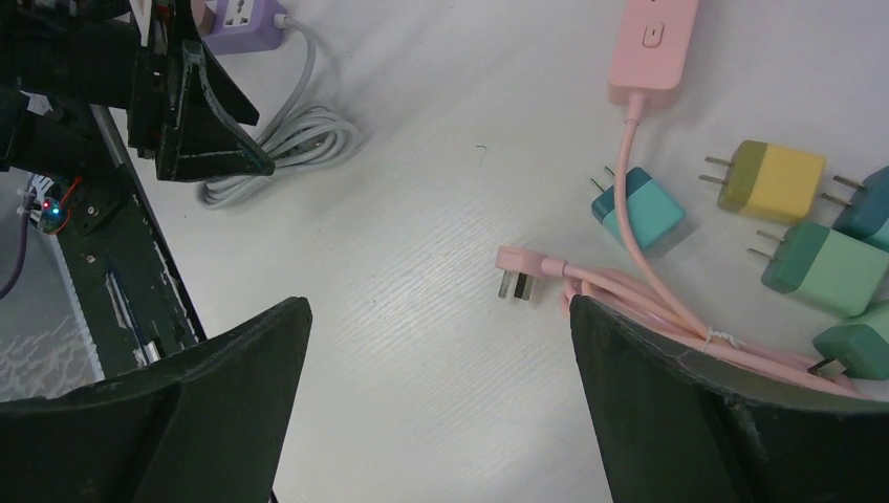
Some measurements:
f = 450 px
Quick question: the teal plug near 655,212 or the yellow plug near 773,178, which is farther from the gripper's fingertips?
The yellow plug
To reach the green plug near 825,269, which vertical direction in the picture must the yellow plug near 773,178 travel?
Down
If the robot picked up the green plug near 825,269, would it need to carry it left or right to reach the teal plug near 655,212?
Left
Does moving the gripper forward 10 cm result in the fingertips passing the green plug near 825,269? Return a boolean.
True
